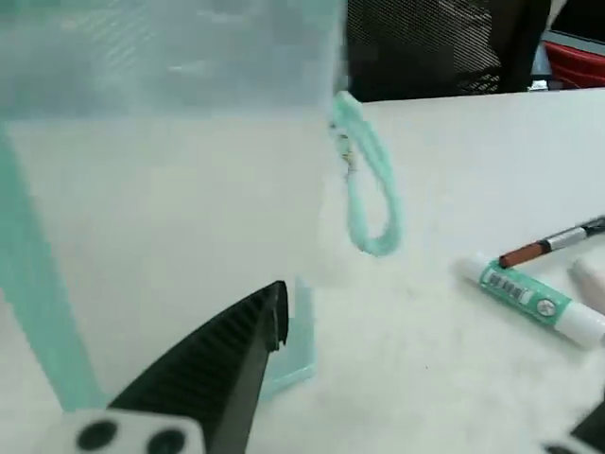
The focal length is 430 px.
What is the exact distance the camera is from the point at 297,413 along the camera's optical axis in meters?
0.250

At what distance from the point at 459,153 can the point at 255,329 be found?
1.071 feet

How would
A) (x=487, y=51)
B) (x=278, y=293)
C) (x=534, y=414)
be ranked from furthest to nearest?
(x=487, y=51) → (x=534, y=414) → (x=278, y=293)

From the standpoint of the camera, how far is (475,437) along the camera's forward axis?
230 mm

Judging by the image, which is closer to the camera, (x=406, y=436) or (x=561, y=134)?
(x=406, y=436)

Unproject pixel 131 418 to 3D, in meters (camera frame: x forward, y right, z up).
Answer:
(0.077, -0.032, -0.034)

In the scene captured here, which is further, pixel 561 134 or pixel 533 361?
pixel 561 134

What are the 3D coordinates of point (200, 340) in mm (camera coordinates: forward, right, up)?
(108, -28, -28)

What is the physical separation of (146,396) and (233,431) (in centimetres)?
1.9

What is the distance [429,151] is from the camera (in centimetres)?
39.6

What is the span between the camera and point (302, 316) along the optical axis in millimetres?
294

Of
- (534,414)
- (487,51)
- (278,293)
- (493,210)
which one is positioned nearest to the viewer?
(278,293)

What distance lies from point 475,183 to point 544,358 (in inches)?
6.17

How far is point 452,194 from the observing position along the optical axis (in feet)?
1.162

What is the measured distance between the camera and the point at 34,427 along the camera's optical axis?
263mm

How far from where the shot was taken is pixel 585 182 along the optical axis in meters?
0.342

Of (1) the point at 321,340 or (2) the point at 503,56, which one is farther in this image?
(2) the point at 503,56

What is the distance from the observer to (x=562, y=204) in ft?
1.081

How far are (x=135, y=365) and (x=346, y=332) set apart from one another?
13.3 cm

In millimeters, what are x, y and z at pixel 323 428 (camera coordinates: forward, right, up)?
(242, 8, -114)

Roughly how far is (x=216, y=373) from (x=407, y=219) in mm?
268

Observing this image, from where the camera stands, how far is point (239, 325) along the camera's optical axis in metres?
0.115

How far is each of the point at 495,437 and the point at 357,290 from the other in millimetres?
119
